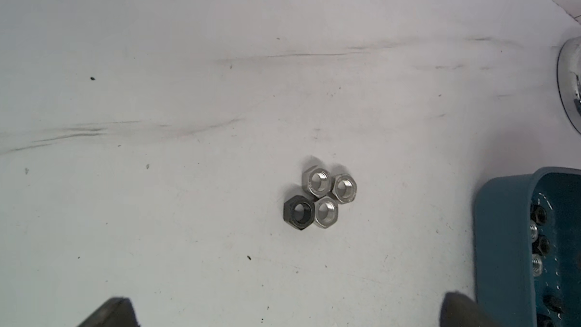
To reach the shiny hexagonal nut at [315, 180], the hand has to go right.
The black nut at [298, 206] lies roughly 183 millimetres from the fingertips.
The shiny hexagonal nut at [315, 180] lies ahead of the gripper tips, along the gripper axis, by 171 millimetres.
